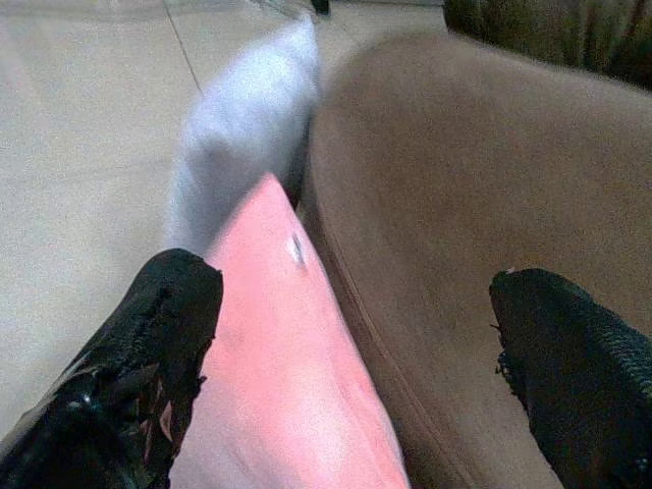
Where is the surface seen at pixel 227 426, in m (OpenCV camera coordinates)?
(-0.060, 0.109, 0.245)

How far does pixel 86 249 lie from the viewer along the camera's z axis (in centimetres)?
70.8

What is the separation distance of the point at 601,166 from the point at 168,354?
35.8 centimetres

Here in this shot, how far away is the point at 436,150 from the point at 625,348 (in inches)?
10.85

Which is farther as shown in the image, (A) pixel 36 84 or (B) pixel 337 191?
(A) pixel 36 84

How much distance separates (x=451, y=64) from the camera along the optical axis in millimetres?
420

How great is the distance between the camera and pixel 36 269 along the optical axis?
2.199 feet

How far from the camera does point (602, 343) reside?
0.066 meters

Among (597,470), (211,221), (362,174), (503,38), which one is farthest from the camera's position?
(503,38)

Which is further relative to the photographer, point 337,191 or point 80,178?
point 80,178

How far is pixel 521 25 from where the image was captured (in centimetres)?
49.8

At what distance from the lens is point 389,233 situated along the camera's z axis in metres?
0.286

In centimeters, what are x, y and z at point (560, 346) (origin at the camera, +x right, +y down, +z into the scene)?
(4.2, 1.9, 7.5)

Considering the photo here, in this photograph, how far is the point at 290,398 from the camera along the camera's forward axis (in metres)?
0.238

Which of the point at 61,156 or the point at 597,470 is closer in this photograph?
the point at 597,470

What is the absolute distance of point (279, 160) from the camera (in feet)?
1.270

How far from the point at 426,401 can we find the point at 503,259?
99mm

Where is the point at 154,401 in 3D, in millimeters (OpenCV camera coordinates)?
(-27, 25, 65)

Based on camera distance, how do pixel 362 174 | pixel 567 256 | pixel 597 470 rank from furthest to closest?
pixel 362 174 → pixel 567 256 → pixel 597 470

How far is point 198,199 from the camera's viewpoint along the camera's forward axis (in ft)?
1.250

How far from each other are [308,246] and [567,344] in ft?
0.849

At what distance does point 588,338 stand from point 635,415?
12 mm
